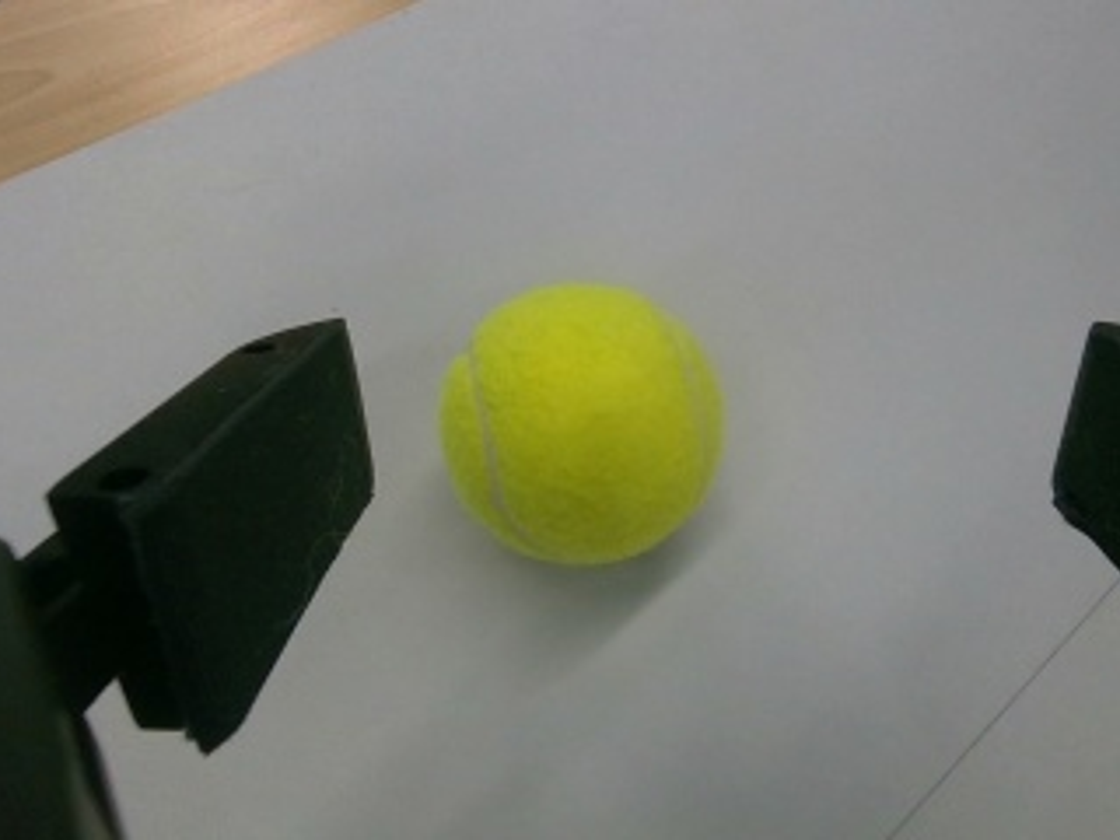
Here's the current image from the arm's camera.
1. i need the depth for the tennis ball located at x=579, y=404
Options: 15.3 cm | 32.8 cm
15.3 cm
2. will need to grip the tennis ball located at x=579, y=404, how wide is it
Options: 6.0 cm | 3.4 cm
6.0 cm
